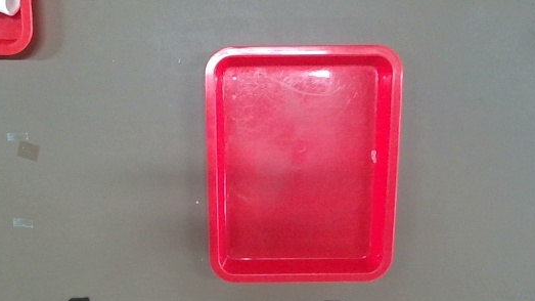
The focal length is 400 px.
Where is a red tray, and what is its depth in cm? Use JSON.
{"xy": [302, 118], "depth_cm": 56.4}
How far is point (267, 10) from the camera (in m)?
0.542
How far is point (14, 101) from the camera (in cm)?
56.8
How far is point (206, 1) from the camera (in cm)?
54.1
